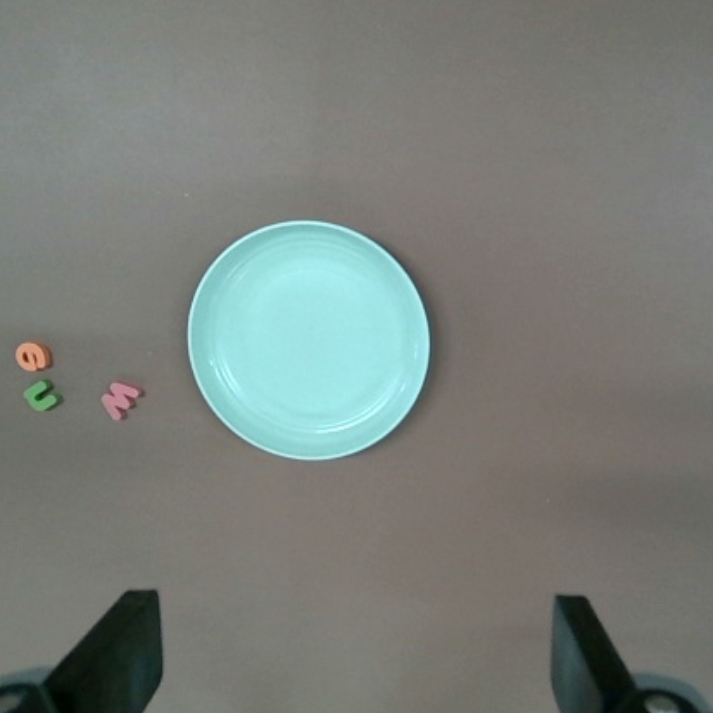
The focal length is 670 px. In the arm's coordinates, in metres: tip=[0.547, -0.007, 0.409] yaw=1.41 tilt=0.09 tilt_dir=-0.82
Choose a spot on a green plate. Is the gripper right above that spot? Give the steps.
Green plate: at (308, 340)
Spot straight below the gripper: (415, 349)
Offset right in the picture ≈ -0.091 m
Offset up in the picture ≈ 0.005 m
Picture right, in the arm's axes = (cos(yaw), sin(yaw)) = (cos(1.41), sin(1.41)) = (0.160, 0.987)
Picture up, in the arm's axes = (-sin(yaw), cos(yaw)) = (-0.987, 0.160)
Move = offset right * picture right + offset up * picture up = -0.091 * (0.160, 0.987) + 0.005 * (-0.987, 0.160) = (-0.019, -0.089) m
New position = tip + move = (0.547, -0.007) + (-0.019, -0.089) = (0.528, -0.096) m
Length of the move = sqrt((-0.019)^2 + (-0.089)^2) = 0.091 m
Lined up (within 0.02 m)? 0.091 >= 0.02, so no
